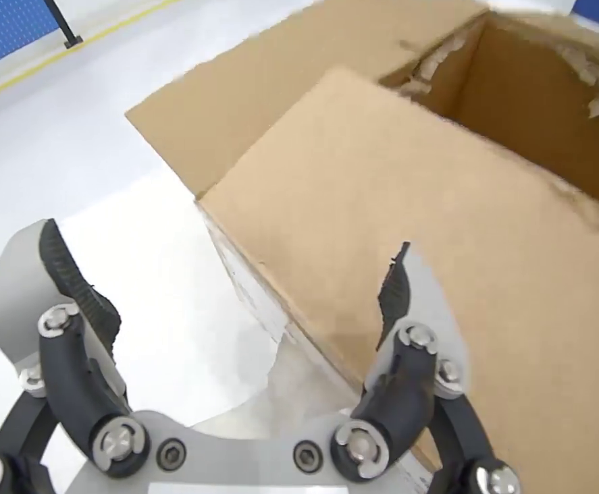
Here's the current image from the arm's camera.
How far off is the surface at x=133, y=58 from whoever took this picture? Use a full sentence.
The surface at x=133, y=58 has a depth from the camera of 1.81 m.
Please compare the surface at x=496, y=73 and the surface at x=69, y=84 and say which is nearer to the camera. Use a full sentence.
The nearer to the camera, of the surface at x=496, y=73 and the surface at x=69, y=84, is the surface at x=496, y=73.
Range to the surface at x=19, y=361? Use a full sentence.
The surface at x=19, y=361 lies at roughly 0.07 m from the camera.
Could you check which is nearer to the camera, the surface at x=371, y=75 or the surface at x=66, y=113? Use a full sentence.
Of the surface at x=371, y=75 and the surface at x=66, y=113, the lower depth value goes to the surface at x=371, y=75.
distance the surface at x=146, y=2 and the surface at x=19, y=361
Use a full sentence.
As the crow flies, the surface at x=146, y=2 to the surface at x=19, y=361 is 3.03 m.
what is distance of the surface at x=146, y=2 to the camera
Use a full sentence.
The range from the camera to the surface at x=146, y=2 is 2.17 m.
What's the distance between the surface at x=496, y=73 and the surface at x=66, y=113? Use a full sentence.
The Euclidean distance from the surface at x=496, y=73 to the surface at x=66, y=113 measures 2.05 m.
